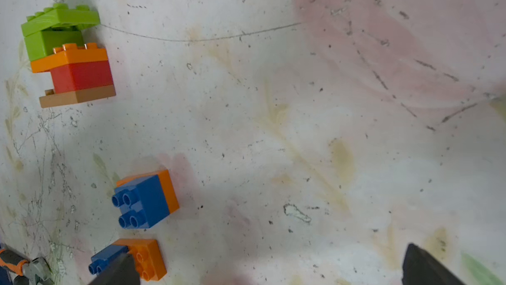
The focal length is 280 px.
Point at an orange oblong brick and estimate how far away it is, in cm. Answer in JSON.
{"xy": [144, 247], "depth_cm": 25.1}
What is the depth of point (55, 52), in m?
0.224
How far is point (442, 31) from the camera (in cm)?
11.8
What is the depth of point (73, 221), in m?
0.334
